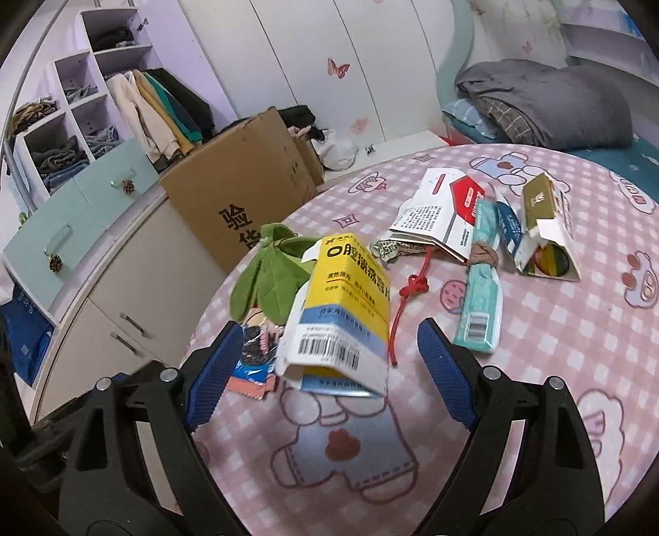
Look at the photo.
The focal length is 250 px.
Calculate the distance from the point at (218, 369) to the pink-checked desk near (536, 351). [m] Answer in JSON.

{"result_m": 0.167}

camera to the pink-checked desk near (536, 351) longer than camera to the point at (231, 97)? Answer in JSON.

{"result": false}

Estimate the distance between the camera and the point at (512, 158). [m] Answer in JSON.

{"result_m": 0.251}

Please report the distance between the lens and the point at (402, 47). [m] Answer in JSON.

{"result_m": 0.973}

